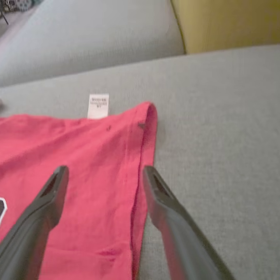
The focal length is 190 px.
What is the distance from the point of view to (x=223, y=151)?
0.673ft

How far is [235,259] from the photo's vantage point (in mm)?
148

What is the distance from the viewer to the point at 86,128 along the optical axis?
8.75 inches

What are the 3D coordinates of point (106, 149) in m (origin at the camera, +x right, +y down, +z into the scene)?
(-0.036, 0.010, 0.200)

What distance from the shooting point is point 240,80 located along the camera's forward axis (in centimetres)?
27.6

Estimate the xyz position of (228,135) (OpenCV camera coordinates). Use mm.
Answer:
(89, -4, 217)

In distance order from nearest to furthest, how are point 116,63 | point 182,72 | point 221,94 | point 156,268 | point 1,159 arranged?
point 156,268
point 1,159
point 221,94
point 182,72
point 116,63

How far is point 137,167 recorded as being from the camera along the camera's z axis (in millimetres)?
194

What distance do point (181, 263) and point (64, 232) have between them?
0.13 metres

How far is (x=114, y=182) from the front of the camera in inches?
7.35

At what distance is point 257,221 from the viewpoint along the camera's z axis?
0.16 m

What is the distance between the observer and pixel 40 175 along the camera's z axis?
197 millimetres

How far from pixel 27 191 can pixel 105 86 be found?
0.20 m

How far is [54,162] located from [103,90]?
14.4cm

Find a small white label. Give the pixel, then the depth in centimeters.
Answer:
(99, 106), 24.5 centimeters

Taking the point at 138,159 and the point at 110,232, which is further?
the point at 138,159

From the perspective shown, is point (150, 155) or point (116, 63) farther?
point (116, 63)

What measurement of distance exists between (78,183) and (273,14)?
1.450 ft
